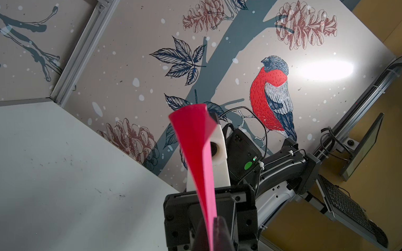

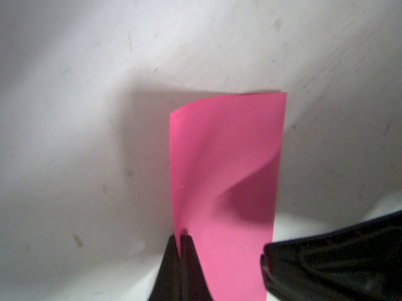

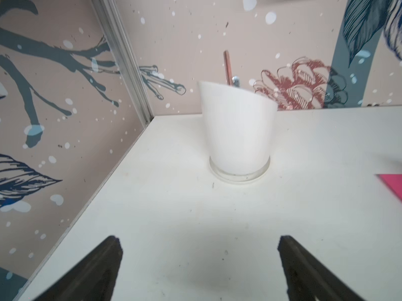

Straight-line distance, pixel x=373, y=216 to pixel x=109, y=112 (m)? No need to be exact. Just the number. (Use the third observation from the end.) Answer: 1.32
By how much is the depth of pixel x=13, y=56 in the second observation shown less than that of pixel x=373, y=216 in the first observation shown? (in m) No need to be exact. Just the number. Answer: 0.75
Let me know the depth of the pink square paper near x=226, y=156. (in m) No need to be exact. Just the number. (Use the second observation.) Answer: 0.09
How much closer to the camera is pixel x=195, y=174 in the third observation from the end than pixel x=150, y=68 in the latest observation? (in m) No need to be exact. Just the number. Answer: 0.45
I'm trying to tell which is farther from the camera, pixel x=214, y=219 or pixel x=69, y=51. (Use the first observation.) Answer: pixel x=69, y=51
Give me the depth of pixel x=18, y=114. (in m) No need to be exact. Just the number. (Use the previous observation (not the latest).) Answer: 0.06
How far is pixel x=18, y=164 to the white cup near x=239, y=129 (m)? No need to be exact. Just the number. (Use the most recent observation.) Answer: 0.38
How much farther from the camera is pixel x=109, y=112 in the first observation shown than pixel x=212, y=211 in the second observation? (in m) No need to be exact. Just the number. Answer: 0.71
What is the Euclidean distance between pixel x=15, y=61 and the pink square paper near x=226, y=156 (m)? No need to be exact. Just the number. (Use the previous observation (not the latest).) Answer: 0.09
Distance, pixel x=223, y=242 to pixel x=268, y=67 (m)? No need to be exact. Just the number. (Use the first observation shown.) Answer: 0.73
